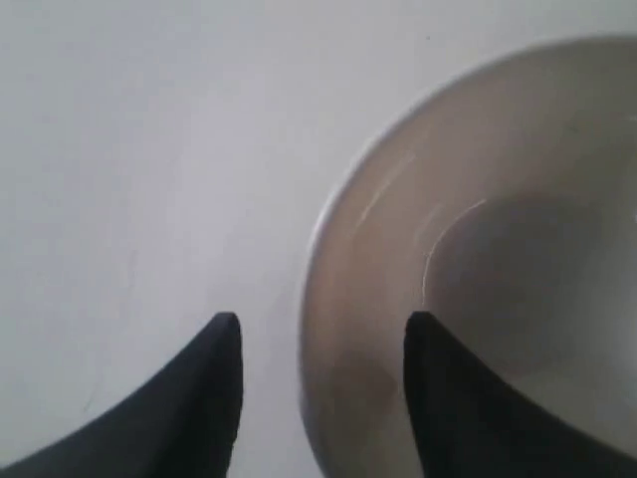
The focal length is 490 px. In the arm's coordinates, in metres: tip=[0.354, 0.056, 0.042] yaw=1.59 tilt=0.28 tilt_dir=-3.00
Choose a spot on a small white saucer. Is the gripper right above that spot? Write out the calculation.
Small white saucer: at (478, 248)
Spot straight below the gripper: (325, 312)
Error right in the image ≈ 0.045 m
Error up in the image ≈ 0.020 m
Image right, in the arm's axes = (cos(yaw), sin(yaw)) = (cos(1.59), sin(1.59)) = (-0.019, 1.000)
Image up, in the arm's axes = (-sin(yaw), cos(yaw)) = (-1.000, -0.019)
Move = error right × image right + error up × image up = 0.045 × (-0.019, 1.000) + 0.020 × (-1.000, -0.019) = (-0.021, 0.045) m
Target = tip + move = (0.354, 0.056) + (-0.021, 0.045) = (0.333, 0.101) m
Length of the move = √((-0.021)² + 0.045²) = 0.050 m
Lined up (within 0.02 m)? 0.050 ≥ 0.02, so no
